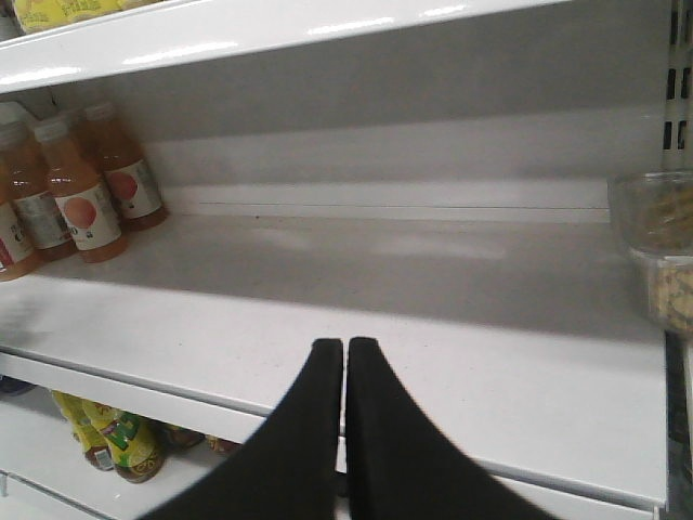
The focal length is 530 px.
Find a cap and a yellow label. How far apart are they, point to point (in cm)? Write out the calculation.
Cap: at (102, 111), depth ≈ 79.2 cm
Yellow label: at (37, 15), depth ≈ 44.5 cm
Difference in the image plane ≈ 10.4 cm
Depth difference = 79.2 - 44.5 = 34.7 cm
Total distance = √(difference in the image plane² + depth difference²) = √(10.4² + 34.7²) = 36.2 cm
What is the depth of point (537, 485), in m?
0.325
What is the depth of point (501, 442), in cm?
35.0
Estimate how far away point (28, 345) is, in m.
0.600
